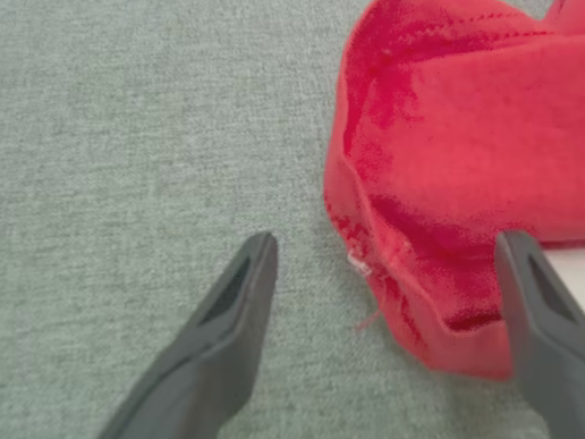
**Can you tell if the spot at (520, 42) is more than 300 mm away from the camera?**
no

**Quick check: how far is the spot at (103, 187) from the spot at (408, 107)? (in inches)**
3.3 in

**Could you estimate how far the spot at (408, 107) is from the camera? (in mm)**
126 mm

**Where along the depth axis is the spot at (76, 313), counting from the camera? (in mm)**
133 mm

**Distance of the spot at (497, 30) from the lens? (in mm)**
126 mm

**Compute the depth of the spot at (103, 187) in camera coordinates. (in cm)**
15.5 cm

